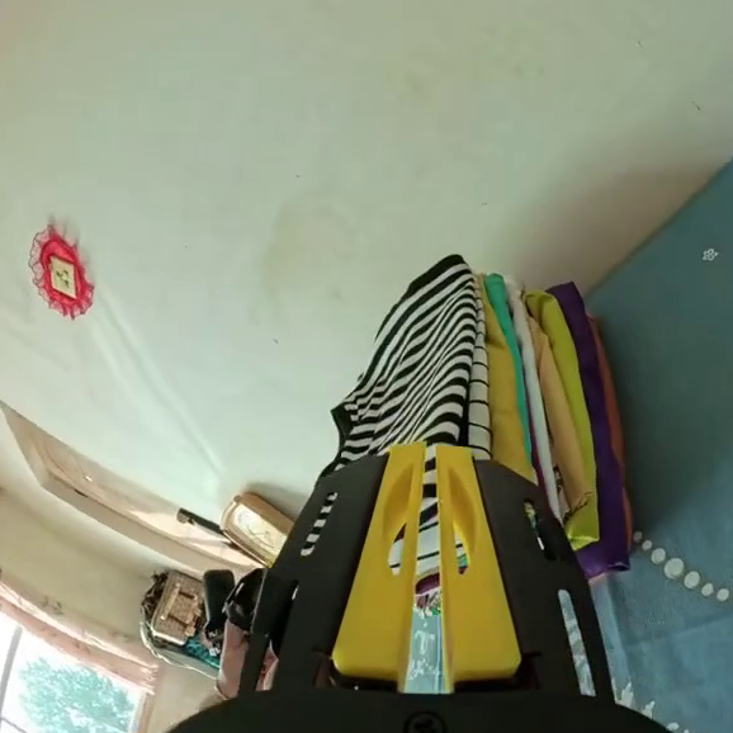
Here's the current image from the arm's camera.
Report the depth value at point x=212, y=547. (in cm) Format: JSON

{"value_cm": 227.8}

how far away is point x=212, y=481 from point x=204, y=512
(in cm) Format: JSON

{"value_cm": 44.1}

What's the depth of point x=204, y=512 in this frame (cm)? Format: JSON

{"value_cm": 171.4}

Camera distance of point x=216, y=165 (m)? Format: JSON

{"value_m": 0.652}

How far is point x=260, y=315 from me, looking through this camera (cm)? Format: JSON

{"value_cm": 86.1}

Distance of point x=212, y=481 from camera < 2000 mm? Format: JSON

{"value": true}

